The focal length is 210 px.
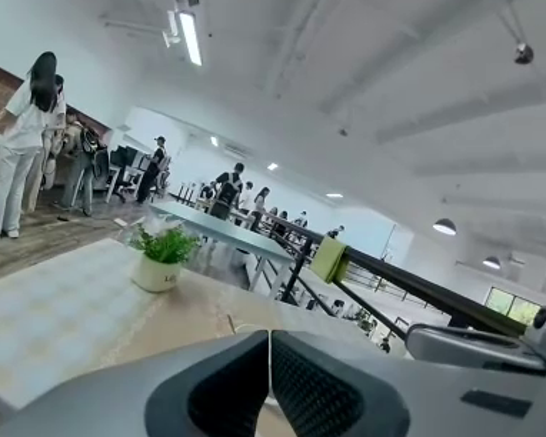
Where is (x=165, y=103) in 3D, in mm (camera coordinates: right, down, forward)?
(-1859, -2038, 3267)

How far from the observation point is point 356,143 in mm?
3681

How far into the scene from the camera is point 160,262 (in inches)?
17.74

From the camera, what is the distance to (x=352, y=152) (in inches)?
146.10

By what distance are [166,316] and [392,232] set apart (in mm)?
4760

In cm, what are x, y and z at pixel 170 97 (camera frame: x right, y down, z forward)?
(-175.3, -213.1, 325.9)

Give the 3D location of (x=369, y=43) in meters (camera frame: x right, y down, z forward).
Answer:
(1.077, -1.941, 1.915)

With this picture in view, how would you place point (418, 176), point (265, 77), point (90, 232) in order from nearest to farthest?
1. point (90, 232)
2. point (265, 77)
3. point (418, 176)

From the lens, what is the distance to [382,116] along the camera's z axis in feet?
9.88

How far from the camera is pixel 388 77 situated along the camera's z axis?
228.2 cm

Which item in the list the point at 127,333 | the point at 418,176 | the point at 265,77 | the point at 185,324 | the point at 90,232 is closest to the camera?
the point at 127,333

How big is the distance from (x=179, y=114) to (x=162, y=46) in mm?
1168

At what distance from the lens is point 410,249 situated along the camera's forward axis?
4008 millimetres

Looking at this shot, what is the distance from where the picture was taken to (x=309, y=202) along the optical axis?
14.037ft

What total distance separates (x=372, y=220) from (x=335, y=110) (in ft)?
7.52

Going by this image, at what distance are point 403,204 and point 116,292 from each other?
463.4 centimetres

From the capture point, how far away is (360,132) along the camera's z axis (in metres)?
3.62

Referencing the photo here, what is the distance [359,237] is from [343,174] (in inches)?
54.74

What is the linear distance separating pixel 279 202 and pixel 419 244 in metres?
3.08

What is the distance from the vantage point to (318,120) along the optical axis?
140.35 inches

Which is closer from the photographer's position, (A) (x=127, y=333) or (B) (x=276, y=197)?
(A) (x=127, y=333)

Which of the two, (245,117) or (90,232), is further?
(245,117)
